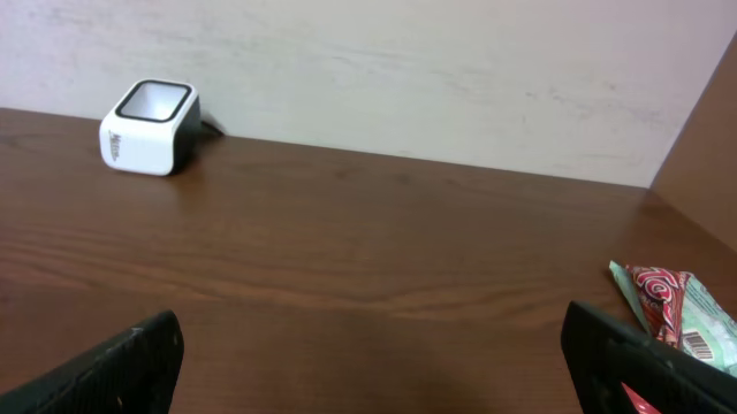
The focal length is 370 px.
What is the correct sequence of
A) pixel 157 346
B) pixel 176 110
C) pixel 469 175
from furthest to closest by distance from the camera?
pixel 469 175, pixel 176 110, pixel 157 346

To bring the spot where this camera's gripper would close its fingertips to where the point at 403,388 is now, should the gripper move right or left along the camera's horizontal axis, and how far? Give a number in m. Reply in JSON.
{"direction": "right", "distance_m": 0.028}

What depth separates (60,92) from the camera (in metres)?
0.555

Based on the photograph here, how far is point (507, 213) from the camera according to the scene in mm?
517

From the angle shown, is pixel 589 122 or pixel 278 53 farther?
pixel 589 122

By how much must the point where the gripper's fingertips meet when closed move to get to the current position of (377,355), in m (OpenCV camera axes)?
(0.009, 0.082, 0.195)

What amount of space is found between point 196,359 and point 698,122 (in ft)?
2.517

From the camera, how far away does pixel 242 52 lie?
52.2 cm

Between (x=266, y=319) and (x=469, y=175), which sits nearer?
(x=266, y=319)

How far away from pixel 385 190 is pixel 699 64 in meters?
0.519

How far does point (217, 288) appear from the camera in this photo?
0.324 metres

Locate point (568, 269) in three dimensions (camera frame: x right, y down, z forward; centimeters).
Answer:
(23.1, 7.3, 42.3)

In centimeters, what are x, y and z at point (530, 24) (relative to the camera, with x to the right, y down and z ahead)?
(23.2, -25.5, 52.2)

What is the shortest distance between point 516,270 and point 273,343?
267 millimetres

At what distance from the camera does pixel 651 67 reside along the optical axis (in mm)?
562

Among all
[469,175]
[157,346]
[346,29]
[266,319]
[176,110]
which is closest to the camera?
[157,346]

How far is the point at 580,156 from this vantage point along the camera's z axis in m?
0.636

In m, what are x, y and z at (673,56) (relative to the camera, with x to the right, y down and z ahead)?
(0.462, -0.223, 0.555)

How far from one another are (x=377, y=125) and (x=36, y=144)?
46.5 centimetres

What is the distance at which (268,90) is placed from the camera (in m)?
0.551

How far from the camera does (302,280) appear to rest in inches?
13.74

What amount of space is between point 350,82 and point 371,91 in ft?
0.110

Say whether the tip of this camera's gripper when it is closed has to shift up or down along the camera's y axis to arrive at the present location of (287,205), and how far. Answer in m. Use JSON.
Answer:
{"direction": "up", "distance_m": 0.035}

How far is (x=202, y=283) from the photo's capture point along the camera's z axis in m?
0.327

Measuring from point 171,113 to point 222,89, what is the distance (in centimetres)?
11.7

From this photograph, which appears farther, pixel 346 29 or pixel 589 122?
pixel 589 122

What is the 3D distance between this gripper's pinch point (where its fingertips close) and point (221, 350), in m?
0.220
